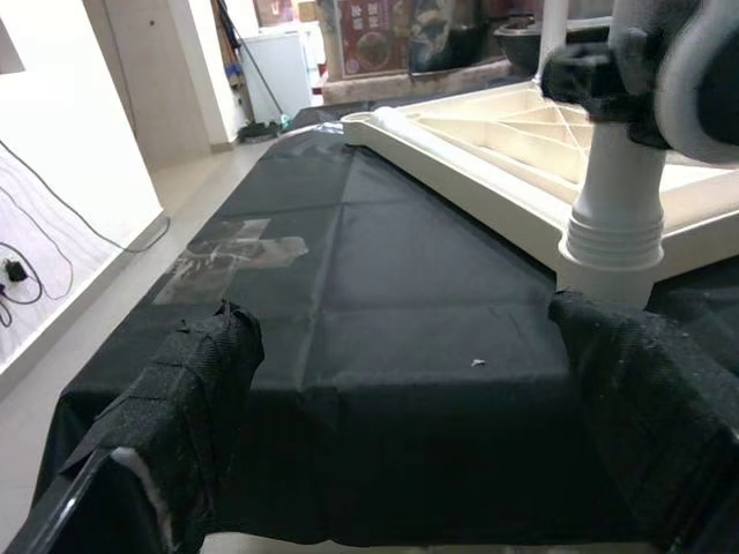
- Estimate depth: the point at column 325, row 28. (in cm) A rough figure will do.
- 132 centimeters.
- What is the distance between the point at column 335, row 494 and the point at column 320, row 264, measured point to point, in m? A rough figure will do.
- 0.18 meters.
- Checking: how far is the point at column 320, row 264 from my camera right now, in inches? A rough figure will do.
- 15 inches.
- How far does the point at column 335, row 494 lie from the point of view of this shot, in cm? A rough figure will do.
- 26 centimeters.
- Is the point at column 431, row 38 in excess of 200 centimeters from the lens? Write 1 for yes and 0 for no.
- 0
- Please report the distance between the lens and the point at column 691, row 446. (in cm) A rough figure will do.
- 6 centimeters.
